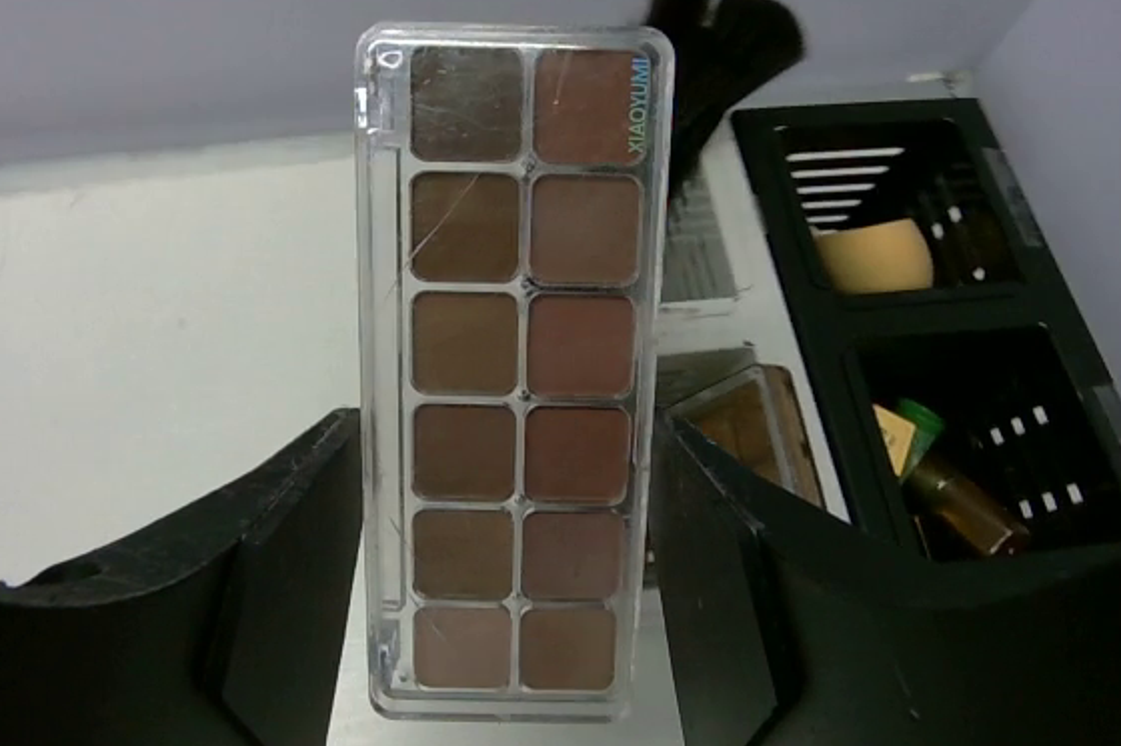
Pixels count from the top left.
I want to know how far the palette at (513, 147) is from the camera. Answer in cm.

about 11.8cm

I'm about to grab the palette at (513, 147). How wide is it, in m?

about 0.047m

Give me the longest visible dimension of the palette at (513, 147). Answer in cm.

about 11.6cm

